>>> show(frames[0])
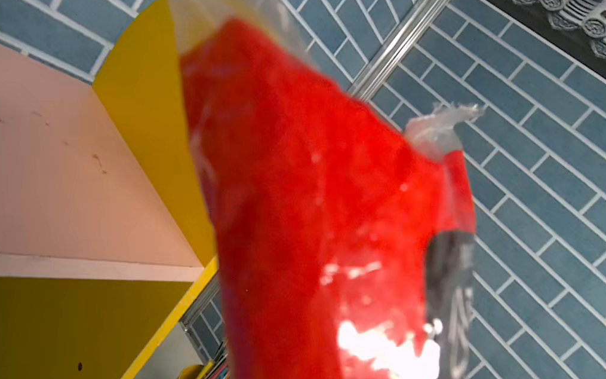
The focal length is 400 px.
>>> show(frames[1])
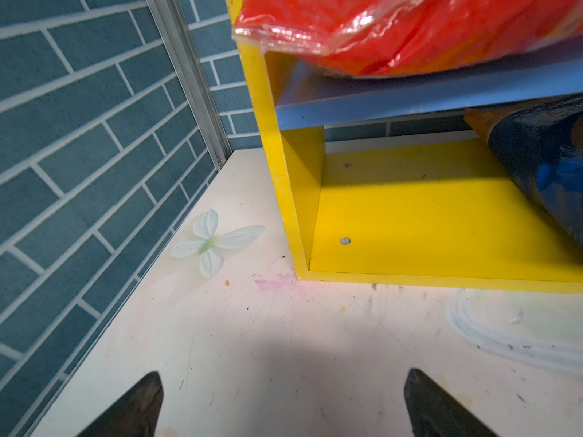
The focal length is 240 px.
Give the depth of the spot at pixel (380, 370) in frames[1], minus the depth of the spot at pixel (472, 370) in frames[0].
-44.4 cm

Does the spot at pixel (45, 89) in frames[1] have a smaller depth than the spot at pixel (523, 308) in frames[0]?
yes

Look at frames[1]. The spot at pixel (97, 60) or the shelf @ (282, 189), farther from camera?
the spot at pixel (97, 60)

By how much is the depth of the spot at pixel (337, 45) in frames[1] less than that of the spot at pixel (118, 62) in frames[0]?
26.5 cm

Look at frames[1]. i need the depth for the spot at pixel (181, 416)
16.5 cm

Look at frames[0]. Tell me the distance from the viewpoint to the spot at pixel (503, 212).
63.3 cm

